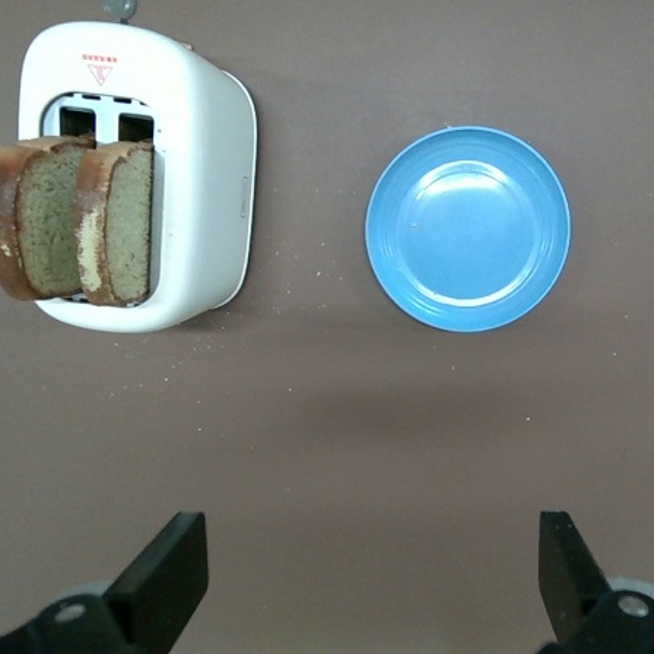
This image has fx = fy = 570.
Tell me how far the end effector's fingertips are from the blue plate located at (469, 216). (Unit: cm) Digits only.
Answer: 43.3
Fingertips to the brown crusted bread slice located at (31, 172): how far (cm)? Digits only.
Answer: 31.9
